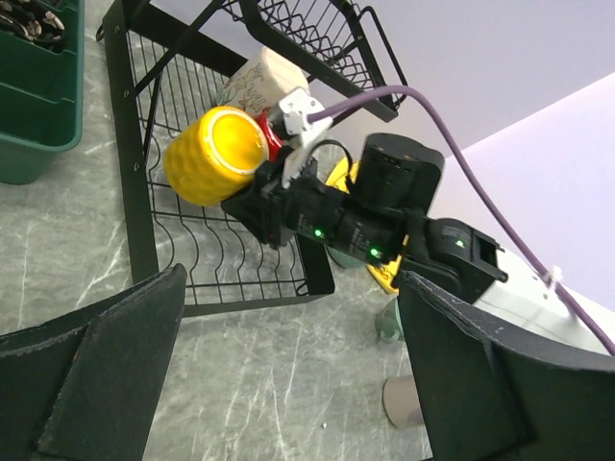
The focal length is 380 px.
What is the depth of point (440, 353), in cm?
10.2
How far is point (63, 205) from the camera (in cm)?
37.8
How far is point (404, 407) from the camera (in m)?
0.63
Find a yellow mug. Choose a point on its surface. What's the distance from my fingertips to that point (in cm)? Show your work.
Where the fingertips would meet: pixel (291, 277), depth ≈ 14.9 cm
Yellow mug: pixel (212, 160), depth ≈ 36.1 cm
Forward = object depth - fingertip depth = 36.1 - 14.9 = 21.2 cm
Right of the fingertips ≈ -8.4 cm
Down from the fingertips ≈ -8.7 cm
Distance = sqrt(forward^2 + right^2 + down^2) = sqrt(21.2^2 + (-8.4)^2 + (-8.7)^2) = 24.4 cm
